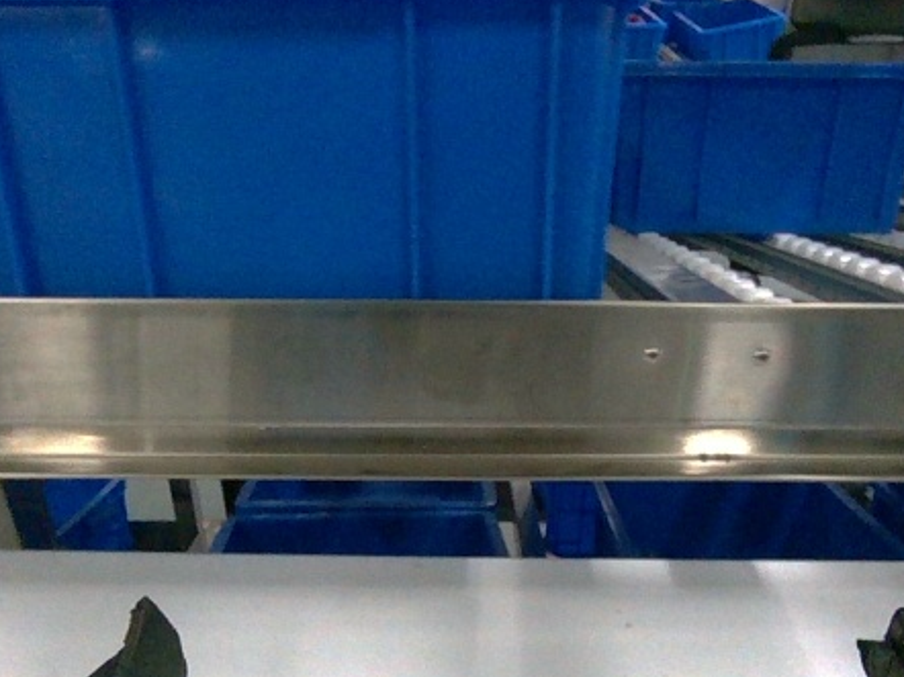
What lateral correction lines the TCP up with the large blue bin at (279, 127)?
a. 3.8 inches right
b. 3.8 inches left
b.
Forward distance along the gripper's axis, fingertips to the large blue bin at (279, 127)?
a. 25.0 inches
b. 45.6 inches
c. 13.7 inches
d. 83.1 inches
c.
